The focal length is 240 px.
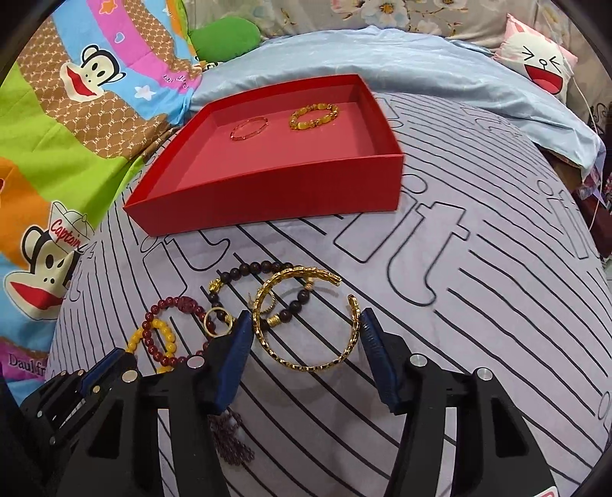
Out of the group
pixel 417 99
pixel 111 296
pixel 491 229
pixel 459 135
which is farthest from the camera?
pixel 417 99

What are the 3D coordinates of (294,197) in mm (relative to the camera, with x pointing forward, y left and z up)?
(162, 9, 42)

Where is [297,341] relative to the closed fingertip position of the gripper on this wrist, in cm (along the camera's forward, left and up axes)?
(0.6, 0.7, -1.4)

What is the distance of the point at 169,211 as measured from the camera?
0.174 m

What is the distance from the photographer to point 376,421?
0.101 m

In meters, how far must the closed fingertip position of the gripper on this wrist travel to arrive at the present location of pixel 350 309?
0.027

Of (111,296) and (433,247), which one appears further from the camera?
(111,296)

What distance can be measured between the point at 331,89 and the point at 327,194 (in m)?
0.234

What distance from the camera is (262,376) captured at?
0.127 meters

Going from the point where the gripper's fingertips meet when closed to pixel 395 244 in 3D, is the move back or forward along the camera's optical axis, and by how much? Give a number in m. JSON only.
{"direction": "forward", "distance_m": 0.027}

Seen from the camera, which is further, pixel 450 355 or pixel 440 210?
pixel 440 210

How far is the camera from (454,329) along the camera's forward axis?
4.60 inches

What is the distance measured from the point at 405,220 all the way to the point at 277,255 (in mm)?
98

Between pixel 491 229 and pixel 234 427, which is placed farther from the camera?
pixel 491 229

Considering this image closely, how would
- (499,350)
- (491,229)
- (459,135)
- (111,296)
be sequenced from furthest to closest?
(459,135) → (111,296) → (491,229) → (499,350)

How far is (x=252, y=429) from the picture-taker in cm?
10.9

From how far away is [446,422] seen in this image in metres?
0.090

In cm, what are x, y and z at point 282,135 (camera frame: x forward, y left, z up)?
(26.6, 3.0, 15.2)

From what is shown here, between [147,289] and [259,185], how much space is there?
0.139 meters

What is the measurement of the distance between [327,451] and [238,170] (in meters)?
0.259

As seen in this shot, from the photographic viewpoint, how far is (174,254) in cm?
19.2

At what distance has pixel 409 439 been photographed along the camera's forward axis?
43mm

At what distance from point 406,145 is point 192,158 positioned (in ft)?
0.872

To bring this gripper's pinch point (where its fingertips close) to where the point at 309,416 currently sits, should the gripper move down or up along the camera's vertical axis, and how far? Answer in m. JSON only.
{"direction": "down", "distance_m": 0.052}

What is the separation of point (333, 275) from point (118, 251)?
0.253 metres

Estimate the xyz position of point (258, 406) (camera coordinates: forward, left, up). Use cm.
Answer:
(11.7, 2.9, -8.7)

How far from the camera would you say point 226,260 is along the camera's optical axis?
17.6 cm
